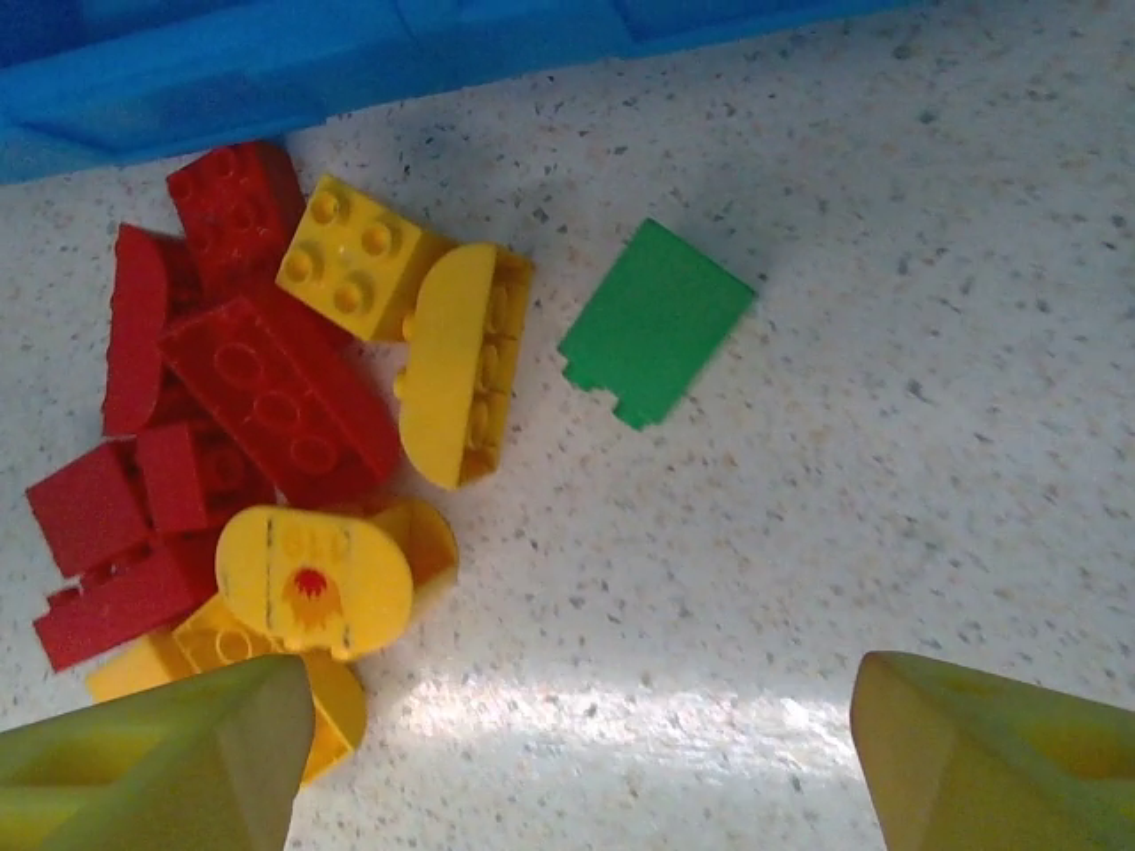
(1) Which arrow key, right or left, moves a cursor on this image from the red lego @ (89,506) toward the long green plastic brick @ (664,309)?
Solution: Right
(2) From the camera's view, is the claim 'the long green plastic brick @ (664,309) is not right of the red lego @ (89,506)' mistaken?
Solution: Yes
